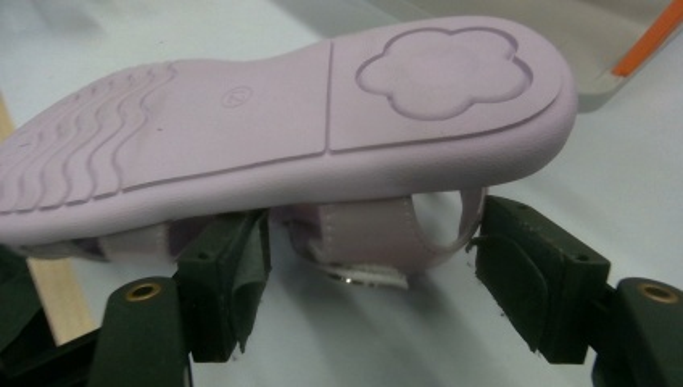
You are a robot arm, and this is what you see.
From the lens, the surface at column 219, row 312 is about 6.4 centimeters away.
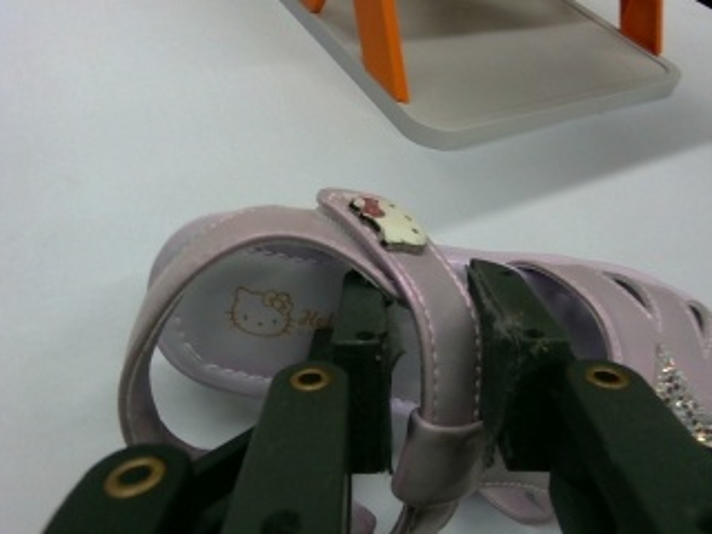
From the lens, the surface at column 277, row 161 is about 23.4 centimeters away.
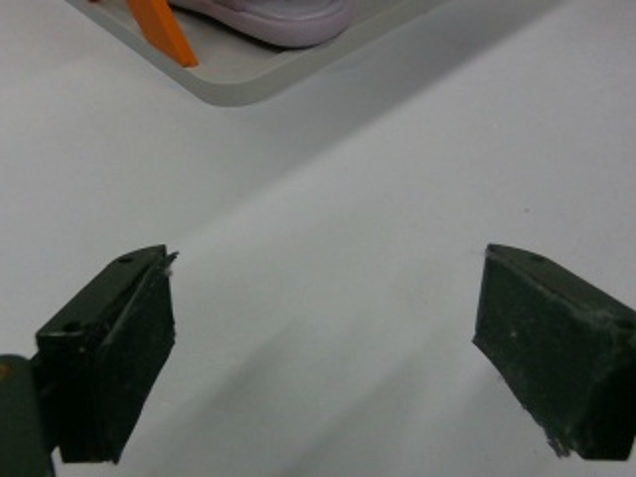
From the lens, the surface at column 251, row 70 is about 20.1 centimeters away.
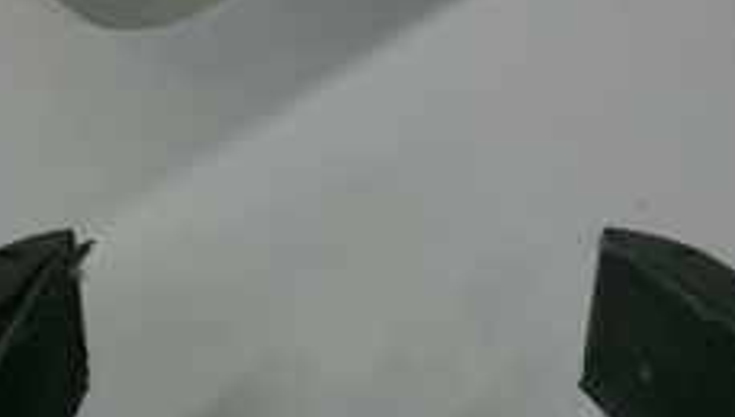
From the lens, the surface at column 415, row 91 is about 17.9 centimeters away.
